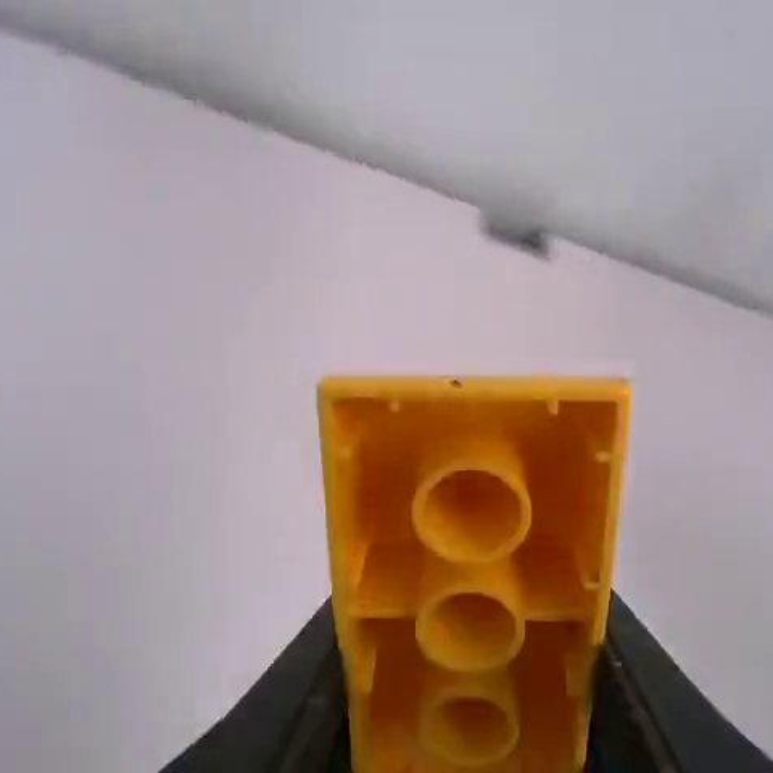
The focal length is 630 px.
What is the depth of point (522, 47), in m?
0.408
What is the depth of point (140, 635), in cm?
26.1
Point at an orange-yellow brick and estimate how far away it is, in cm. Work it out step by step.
Pixel: (479, 588)
Endpoints: (330, 574), (612, 574)
Size in the image = 612 - 330 = 282 px
Physical size ≈ 3.3 cm
Distance = focal length × physical size / size in the image = 630 × 3.3 / 282 = 7.4 cm
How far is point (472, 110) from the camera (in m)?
0.448
